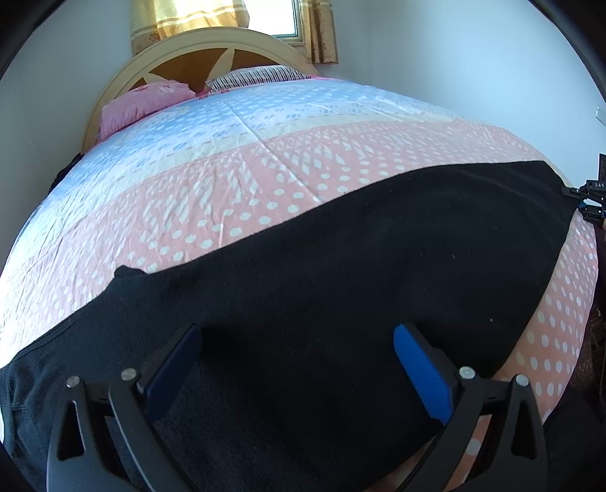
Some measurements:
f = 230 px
nearer the camera? point (200, 352) or point (274, 277)
point (200, 352)
hey which is further back, point (204, 334) or point (286, 129)
point (286, 129)
Give me the depth of point (356, 81). Measure in cm.
162.4
Point (375, 79) — depth? Measure in cm.
162.1
Measure the straight-line distance from point (204, 334) to point (375, 79). Measure in cm.
244.7
please estimate depth for point (383, 130)
Measure in cm.
31.4
